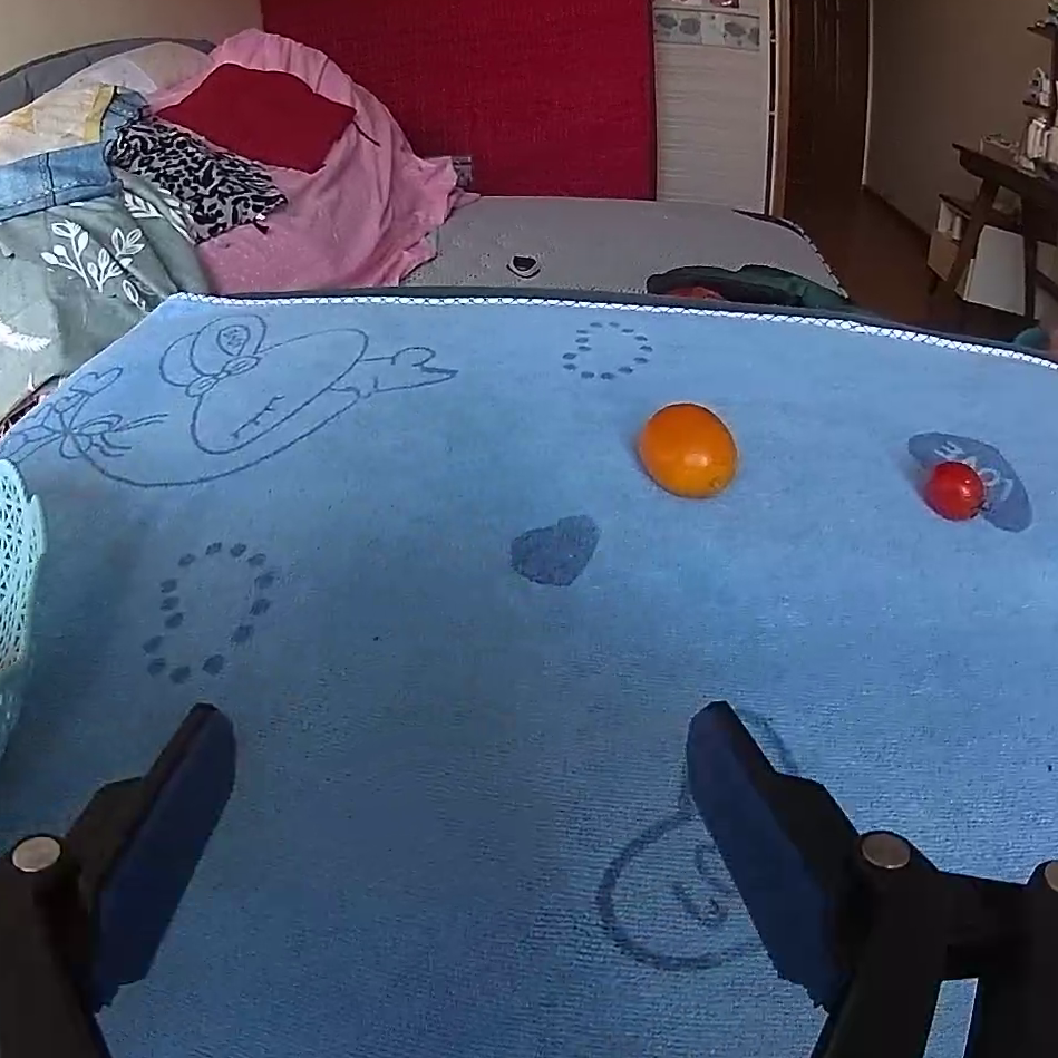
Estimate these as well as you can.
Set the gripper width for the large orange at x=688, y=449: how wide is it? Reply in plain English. 40 mm wide.
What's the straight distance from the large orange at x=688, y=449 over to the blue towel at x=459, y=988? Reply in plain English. Roughly 200 mm in a straight line.
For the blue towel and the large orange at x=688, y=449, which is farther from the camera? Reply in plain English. The large orange.
